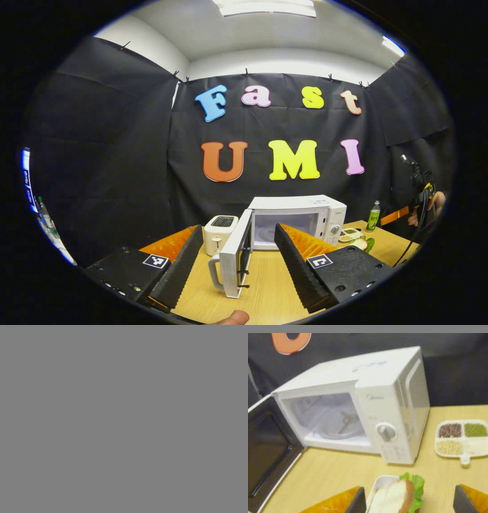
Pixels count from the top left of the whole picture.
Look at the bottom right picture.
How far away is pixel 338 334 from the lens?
0.72 meters

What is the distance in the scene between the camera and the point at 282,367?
0.89 m

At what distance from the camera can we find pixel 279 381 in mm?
941

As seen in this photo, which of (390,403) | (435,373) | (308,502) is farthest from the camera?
(435,373)

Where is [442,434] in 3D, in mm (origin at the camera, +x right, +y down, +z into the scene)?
(216, 38, 497)

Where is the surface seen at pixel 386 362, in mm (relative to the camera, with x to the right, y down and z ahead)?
(43, -174, 437)

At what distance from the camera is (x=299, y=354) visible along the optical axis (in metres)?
0.84

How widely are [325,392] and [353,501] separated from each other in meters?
0.34

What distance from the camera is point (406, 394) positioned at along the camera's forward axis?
1.183 feet

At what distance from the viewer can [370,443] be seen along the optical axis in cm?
48.2

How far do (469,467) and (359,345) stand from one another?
0.67 metres

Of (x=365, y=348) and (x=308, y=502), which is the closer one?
(x=308, y=502)

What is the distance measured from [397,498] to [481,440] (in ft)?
1.07

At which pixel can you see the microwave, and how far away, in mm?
[384,391], 316 mm

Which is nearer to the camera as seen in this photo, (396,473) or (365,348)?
(396,473)

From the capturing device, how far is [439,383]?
2.206 feet

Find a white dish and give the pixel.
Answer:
(386,480)

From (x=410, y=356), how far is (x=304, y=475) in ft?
1.62

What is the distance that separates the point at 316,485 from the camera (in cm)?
46.7

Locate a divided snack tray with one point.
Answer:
[465,437]
